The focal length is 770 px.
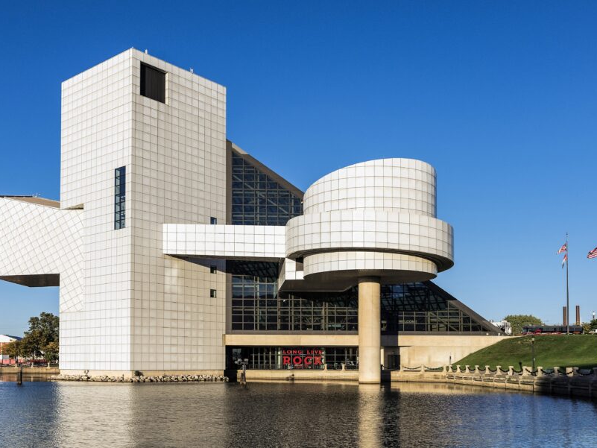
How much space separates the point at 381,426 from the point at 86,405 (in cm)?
2535

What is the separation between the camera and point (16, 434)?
41.2m

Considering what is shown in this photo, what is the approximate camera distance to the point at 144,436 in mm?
40109

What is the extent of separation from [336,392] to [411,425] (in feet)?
95.9

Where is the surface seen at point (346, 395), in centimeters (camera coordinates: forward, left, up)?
(7038, -433, -1559)

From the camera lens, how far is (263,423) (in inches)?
1817

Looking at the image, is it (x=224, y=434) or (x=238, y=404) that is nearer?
(x=224, y=434)

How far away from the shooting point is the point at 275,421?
46984 mm

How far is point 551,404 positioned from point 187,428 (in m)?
31.5

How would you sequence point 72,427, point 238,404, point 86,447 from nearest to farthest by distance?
point 86,447 < point 72,427 < point 238,404

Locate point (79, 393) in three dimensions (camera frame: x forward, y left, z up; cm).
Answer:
(7315, 2081, -1607)

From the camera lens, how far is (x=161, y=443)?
122 ft

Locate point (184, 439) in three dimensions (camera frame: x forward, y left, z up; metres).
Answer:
(38.92, 5.75, -10.86)

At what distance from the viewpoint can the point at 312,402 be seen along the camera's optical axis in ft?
202

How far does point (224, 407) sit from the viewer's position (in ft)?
187

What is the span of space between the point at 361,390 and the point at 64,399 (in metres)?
29.6

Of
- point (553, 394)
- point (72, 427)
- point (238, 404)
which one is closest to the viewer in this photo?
point (72, 427)

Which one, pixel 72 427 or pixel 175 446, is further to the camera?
pixel 72 427

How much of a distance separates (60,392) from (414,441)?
1814 inches

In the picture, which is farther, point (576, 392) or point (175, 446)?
point (576, 392)

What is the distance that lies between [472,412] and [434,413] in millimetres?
2775

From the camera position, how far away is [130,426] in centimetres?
4468

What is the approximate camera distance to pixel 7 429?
143 feet
